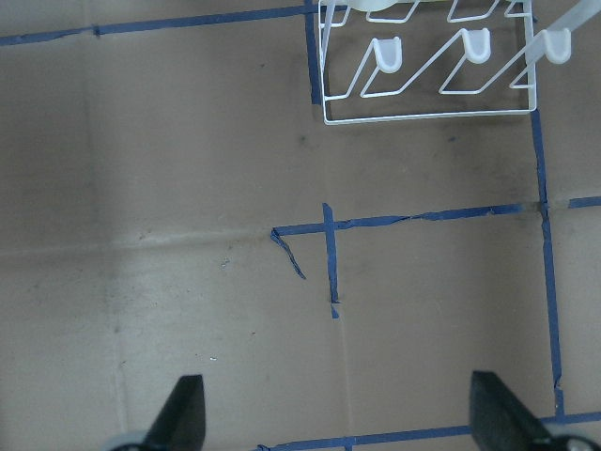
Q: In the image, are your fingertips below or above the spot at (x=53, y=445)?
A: above
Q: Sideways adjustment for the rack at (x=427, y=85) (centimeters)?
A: right 12.5 centimeters
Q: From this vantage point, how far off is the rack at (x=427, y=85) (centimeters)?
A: about 48.1 centimeters
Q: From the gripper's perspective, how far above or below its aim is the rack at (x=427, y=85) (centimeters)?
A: up 17.6 centimeters
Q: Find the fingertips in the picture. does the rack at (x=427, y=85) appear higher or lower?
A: higher
